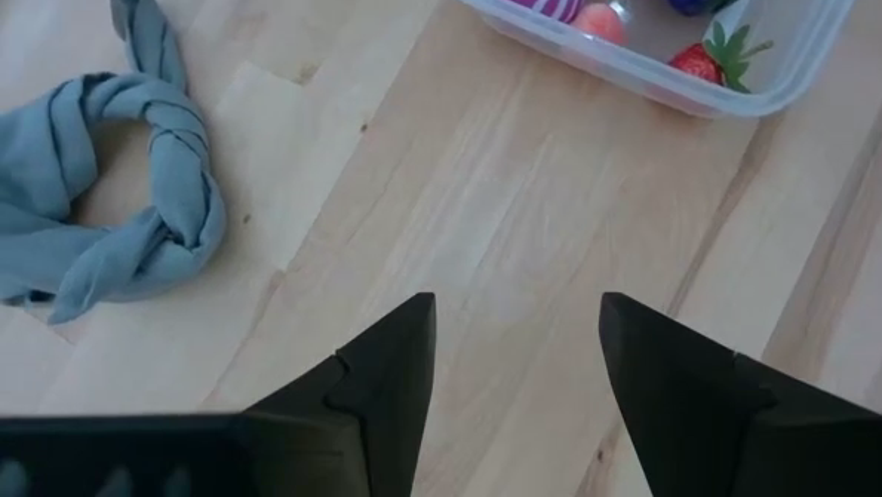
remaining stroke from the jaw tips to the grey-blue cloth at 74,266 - 11 centimeters
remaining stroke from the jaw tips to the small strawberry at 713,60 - 14 centimeters
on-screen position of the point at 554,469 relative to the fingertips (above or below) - below
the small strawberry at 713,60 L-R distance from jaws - 10 centimeters to the right
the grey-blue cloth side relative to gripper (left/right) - left
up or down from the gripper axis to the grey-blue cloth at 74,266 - down
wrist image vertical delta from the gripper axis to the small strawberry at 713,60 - 6 centimeters up
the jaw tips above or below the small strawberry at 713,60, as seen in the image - below
